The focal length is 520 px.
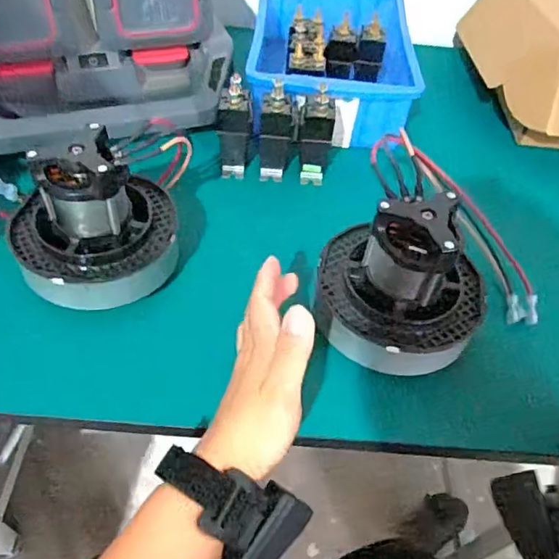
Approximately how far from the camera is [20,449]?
0.955 m

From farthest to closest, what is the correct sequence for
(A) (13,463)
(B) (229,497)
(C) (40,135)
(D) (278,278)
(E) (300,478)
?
1. (E) (300,478)
2. (A) (13,463)
3. (C) (40,135)
4. (D) (278,278)
5. (B) (229,497)

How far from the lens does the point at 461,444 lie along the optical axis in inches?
15.89

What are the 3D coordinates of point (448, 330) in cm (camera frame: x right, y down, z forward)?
(12.1, 3.7, 37.5)

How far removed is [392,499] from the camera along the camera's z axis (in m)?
1.047

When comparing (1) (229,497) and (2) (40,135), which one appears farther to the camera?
(2) (40,135)

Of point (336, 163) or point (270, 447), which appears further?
point (336, 163)

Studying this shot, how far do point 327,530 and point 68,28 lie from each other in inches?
41.62

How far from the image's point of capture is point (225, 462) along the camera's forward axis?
0.928 feet

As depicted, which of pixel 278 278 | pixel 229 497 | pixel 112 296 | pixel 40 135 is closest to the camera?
pixel 229 497

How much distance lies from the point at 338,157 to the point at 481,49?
0.245 metres

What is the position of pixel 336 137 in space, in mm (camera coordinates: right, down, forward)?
(62, -153, 576)

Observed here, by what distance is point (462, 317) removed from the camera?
15.13 inches

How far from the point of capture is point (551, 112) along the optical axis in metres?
0.544

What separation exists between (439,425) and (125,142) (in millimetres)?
322

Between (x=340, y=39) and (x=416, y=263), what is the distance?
35.8cm

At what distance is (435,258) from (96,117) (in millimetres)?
368

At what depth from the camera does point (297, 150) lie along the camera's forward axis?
0.544 metres

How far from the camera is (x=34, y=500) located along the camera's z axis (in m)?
0.970

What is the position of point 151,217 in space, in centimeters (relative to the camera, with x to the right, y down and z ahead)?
(-10.4, -4.9, 42.3)

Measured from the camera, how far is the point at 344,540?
111.7 centimetres

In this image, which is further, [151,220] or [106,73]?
[106,73]
